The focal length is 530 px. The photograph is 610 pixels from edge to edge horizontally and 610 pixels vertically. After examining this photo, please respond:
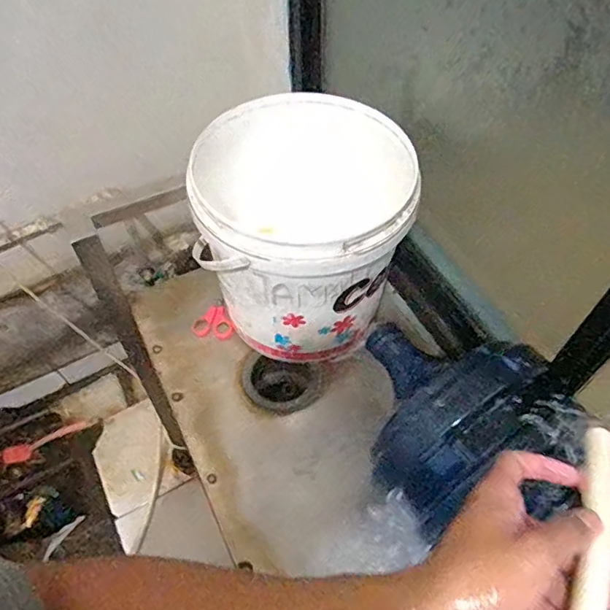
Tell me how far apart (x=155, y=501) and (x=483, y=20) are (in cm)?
135.9

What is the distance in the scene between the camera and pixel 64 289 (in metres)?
1.332

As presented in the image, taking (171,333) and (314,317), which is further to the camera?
(171,333)

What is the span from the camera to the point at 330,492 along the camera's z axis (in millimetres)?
758

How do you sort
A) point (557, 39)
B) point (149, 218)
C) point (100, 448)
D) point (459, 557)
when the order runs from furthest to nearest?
1. point (100, 448)
2. point (149, 218)
3. point (557, 39)
4. point (459, 557)

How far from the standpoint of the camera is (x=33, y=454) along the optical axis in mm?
1578

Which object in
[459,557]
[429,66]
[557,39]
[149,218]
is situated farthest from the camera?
[149,218]

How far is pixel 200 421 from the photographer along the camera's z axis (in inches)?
31.88

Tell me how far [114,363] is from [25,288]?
41.1 centimetres

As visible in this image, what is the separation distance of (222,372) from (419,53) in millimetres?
548

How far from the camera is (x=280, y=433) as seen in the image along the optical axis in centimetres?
80.0

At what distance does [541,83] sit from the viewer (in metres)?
0.522

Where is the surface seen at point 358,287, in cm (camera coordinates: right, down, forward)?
(7.4, -2.5, 72.1)

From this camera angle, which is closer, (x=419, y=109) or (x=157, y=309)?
(x=419, y=109)

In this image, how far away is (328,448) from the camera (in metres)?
0.784

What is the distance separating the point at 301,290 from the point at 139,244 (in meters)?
0.796

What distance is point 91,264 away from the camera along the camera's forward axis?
132.0cm

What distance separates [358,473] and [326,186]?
1.407 ft

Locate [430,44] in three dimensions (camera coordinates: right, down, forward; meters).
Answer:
(0.156, -0.322, 0.651)

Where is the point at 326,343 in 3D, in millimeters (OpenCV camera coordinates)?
(34, 60, 823)

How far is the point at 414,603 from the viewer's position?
30.4cm

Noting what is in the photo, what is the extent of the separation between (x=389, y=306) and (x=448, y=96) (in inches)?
15.82

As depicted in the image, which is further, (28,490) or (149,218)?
(28,490)
